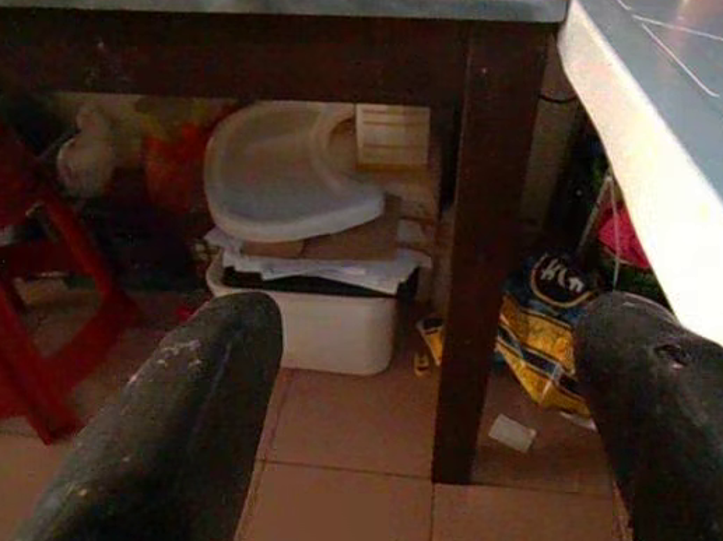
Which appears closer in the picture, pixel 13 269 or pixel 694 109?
pixel 694 109

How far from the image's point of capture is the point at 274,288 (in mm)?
870

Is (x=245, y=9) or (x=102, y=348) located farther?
(x=102, y=348)

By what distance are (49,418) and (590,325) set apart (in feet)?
3.23

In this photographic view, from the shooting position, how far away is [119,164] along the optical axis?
114.1 centimetres

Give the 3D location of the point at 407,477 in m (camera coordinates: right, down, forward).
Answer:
(0.069, 0.312, 0.843)

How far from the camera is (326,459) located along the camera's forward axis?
2.853ft

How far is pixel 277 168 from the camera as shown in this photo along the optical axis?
994 millimetres

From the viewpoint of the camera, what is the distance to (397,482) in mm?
837

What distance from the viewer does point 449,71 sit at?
0.45 metres

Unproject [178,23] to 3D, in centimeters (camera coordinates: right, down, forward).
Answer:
(-13.8, -18.7, 44.5)

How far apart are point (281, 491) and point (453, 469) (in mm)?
255

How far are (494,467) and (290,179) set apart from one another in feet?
1.86

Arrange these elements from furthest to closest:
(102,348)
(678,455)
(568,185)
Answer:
(568,185)
(102,348)
(678,455)

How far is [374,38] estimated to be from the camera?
43.5 centimetres

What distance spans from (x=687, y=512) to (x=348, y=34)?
42.8 cm

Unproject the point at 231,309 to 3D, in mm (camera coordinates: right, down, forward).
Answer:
(-20, 6, 88)

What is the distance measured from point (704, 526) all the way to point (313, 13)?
42.8cm

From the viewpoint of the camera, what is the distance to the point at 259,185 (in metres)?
0.96

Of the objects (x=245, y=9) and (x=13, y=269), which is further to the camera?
(x=13, y=269)

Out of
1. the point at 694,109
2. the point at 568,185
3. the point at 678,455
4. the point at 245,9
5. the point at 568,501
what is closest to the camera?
the point at 678,455

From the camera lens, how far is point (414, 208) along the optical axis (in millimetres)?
951

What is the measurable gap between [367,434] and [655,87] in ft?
2.44
